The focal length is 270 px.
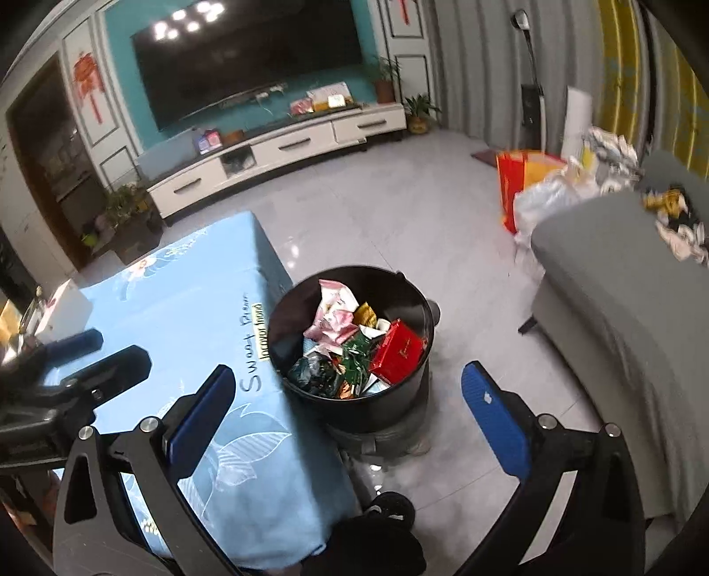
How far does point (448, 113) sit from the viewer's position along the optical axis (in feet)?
6.81

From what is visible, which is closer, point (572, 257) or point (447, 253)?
point (572, 257)

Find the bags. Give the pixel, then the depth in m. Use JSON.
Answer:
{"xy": [554, 191], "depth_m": 0.624}

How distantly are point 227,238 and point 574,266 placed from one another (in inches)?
29.61

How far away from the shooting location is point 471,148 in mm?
1809

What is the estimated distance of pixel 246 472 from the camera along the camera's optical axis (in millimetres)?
240

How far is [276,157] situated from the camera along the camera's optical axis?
1757 mm

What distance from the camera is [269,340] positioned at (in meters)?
0.35

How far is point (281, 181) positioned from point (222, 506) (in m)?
1.94

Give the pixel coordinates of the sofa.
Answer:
(621, 284)

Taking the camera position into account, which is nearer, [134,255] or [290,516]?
[290,516]

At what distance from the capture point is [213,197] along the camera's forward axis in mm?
1815

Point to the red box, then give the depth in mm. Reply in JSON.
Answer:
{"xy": [397, 352], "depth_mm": 355}

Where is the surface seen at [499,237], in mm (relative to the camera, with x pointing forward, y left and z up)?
(1051, -647, 219)

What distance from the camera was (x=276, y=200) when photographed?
163.1 centimetres

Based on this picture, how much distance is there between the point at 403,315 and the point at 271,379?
0.743 ft

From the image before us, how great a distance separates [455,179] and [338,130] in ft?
3.04

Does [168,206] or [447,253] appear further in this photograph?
[168,206]

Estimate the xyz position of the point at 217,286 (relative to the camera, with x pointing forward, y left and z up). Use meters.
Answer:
(0.465, 0.247, 0.002)

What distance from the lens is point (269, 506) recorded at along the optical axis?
21.1 centimetres
